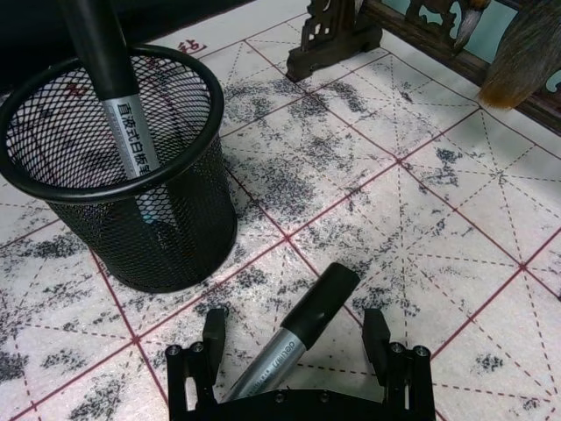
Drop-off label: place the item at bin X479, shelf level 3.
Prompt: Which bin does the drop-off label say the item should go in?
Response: Bin X479.

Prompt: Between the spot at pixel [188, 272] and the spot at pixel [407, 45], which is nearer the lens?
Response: spot at pixel [188, 272]

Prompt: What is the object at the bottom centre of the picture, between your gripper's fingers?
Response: It is a marker with a black cap and a silver-grey barrel.

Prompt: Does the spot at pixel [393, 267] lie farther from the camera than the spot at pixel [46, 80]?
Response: yes

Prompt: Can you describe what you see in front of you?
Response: I see a black mesh cup holding a marker, another marker between my gripper's fingers, and a dark carved wooden stand with brushes, all on a white sheet with red grid lines and dark ink-like marks.

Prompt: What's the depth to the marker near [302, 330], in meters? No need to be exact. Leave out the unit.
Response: 0.17

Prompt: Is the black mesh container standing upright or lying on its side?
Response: The black mesh container is standing upright.

